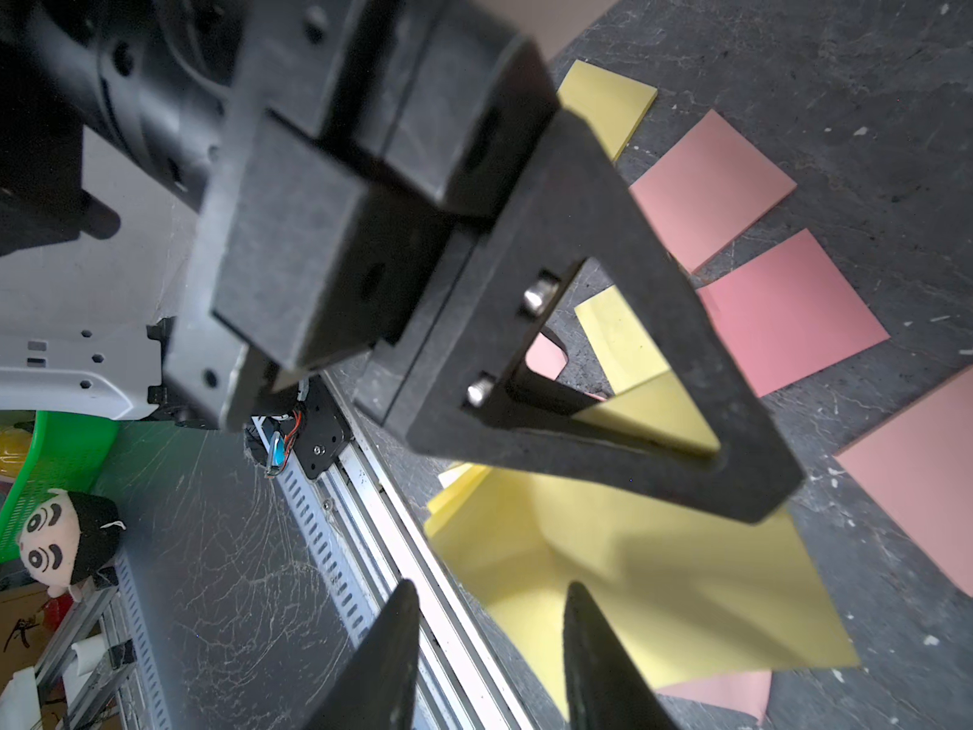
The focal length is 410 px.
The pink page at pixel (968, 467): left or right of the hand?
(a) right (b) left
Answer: (a) right
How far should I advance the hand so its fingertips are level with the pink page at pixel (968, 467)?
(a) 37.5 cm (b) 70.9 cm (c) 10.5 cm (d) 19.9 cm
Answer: (c) 10.5 cm
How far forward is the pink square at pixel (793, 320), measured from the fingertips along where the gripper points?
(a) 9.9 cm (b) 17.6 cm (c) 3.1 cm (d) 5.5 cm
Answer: (b) 17.6 cm
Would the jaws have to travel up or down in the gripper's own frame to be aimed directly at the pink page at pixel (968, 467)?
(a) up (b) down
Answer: (b) down
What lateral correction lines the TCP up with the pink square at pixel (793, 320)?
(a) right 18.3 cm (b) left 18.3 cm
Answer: (a) right 18.3 cm
